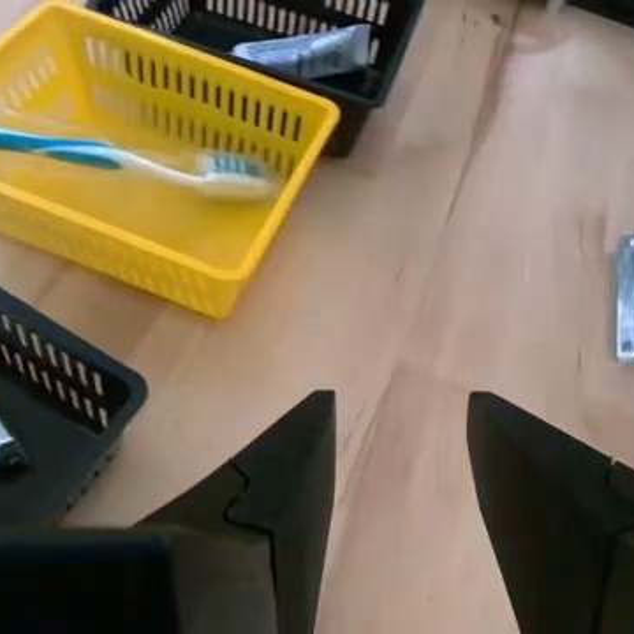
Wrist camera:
Which direction, left or right from the camera's perspective, does the loose clipper located at column 631, row 296 travel if someone pushes it directly toward the toothbrush located at column 67, row 150?
A) right
B) left
Answer: B
Would a robot be mistaken if it reported that the loose clipper located at column 631, row 296 appears left of the toothbrush located at column 67, row 150 in the camera image?
A) no
B) yes
Answer: B
